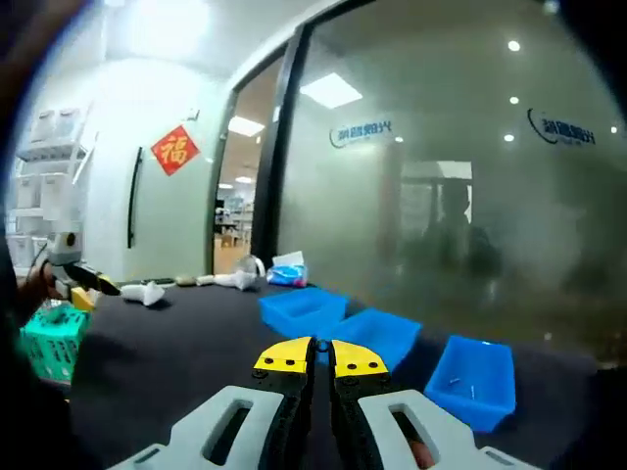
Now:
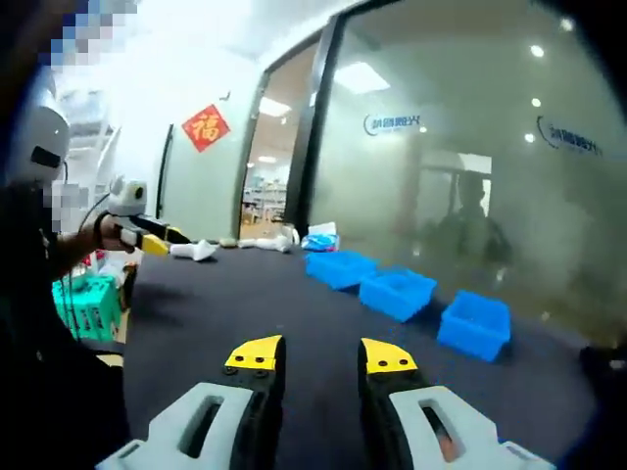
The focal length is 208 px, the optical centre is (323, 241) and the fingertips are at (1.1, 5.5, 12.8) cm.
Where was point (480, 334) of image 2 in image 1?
[479, 409]
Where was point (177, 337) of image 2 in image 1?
[122, 400]
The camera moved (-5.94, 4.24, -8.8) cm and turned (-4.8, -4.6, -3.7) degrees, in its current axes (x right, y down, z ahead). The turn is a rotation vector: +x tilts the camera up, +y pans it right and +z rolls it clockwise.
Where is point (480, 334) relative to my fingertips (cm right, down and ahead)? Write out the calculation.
In image 1: (479, 409)
Lens distortion: too large to triangulate
Depth: about 21.3 cm
Right of the camera: about 22.7 cm
Down from the camera: about 13.4 cm
Offset = (right, down, depth) - fingertips = (22.7, 13.4, 21.3) - (1.1, 5.5, 12.8) = (21.6, 7.9, 8.5) cm
Between the fingers? no
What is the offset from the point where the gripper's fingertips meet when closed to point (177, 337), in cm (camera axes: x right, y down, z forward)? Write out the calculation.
In image 1: (122, 400)
Lens distortion: too large to triangulate
Depth: about 19.6 cm
Right of the camera: about -18.5 cm
Down from the camera: about 12.2 cm
Offset = (right, down, depth) - fingertips = (-18.5, 12.2, 19.6) - (1.1, 5.5, 12.8) = (-19.6, 6.7, 6.8) cm
Between the fingers? no
